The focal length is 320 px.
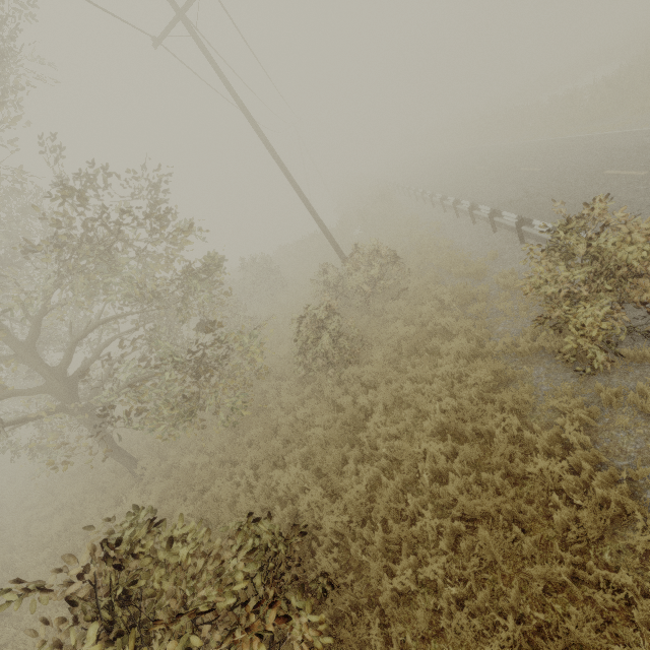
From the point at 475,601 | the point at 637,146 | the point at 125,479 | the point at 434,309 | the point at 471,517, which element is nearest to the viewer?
the point at 475,601

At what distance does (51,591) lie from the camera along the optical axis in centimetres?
339

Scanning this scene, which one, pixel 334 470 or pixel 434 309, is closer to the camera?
pixel 334 470

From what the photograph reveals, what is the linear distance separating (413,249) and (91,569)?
1595 centimetres

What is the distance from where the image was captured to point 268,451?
8.70m

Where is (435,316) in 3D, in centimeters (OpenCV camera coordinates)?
(340, -27, 1004)

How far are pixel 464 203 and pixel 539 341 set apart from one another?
10.9 meters

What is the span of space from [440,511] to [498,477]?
115cm

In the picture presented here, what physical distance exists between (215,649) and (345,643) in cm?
272

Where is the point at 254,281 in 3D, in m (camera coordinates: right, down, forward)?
(-4.47, -2.73, 20.56)

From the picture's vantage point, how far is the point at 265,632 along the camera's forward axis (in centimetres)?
331

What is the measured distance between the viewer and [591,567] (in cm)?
407

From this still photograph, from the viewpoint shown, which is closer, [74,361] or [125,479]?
[125,479]

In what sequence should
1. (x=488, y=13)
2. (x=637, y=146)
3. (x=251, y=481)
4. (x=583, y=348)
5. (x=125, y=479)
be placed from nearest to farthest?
(x=583, y=348) < (x=251, y=481) < (x=125, y=479) < (x=637, y=146) < (x=488, y=13)

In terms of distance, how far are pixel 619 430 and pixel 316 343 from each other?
6.96 meters

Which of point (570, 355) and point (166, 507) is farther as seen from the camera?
point (166, 507)

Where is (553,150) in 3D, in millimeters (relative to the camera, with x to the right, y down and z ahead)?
(12135, -9270, 17297)

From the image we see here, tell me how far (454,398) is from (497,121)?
32752mm

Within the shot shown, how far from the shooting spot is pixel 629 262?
5039 millimetres
